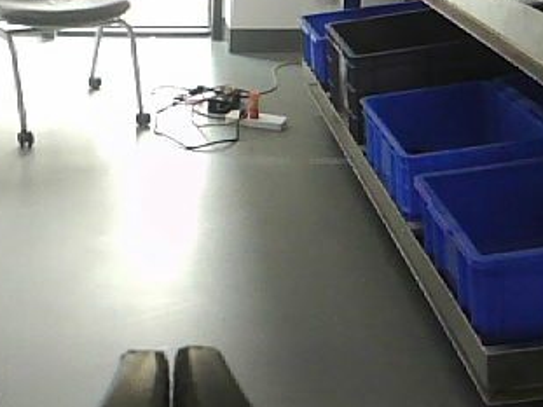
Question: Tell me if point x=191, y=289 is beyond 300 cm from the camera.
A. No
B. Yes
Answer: A. No

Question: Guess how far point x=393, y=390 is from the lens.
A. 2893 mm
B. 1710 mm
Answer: B. 1710 mm

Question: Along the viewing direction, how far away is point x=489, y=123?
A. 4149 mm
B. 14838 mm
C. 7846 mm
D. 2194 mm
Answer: D. 2194 mm

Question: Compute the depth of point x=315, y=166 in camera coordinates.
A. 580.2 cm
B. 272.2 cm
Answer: B. 272.2 cm

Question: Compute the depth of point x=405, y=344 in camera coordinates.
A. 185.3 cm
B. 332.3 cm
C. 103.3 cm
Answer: A. 185.3 cm

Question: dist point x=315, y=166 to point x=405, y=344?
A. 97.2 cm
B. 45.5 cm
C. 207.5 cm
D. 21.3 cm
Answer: A. 97.2 cm

